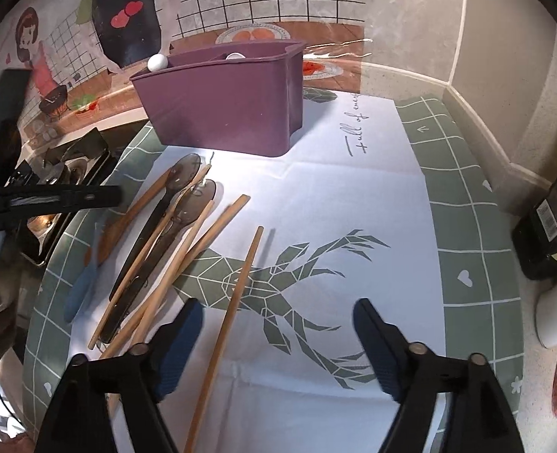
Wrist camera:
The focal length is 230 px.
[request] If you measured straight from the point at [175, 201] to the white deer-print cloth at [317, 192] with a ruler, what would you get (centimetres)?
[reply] Approx. 12.8 centimetres
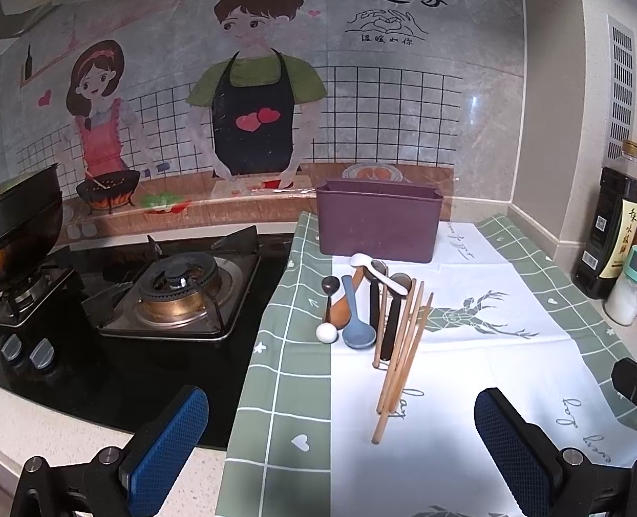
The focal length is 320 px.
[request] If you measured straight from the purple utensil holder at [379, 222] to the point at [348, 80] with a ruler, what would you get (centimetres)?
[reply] Approx. 28.9 centimetres
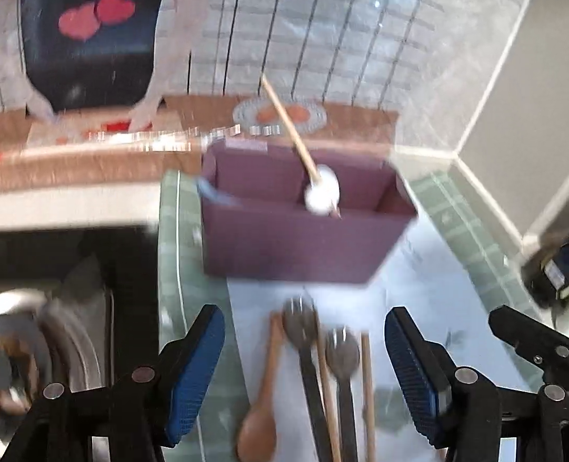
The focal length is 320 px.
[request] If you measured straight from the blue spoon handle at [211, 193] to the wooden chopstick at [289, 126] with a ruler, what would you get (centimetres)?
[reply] Approx. 9.9 centimetres
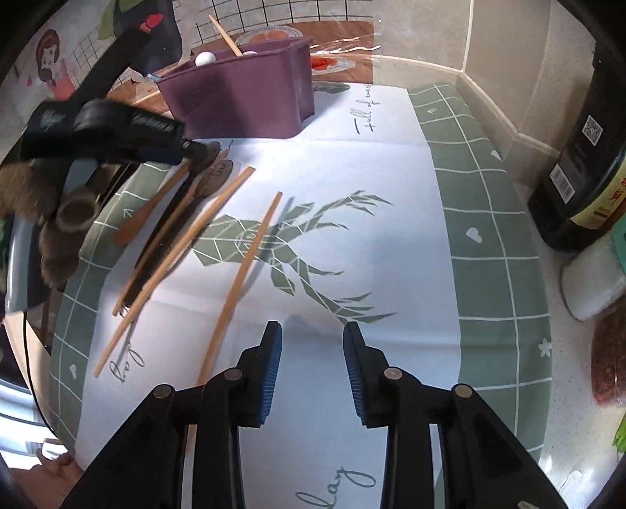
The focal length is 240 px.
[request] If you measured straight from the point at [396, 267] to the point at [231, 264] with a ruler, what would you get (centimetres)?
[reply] Approx. 11.7 centimetres
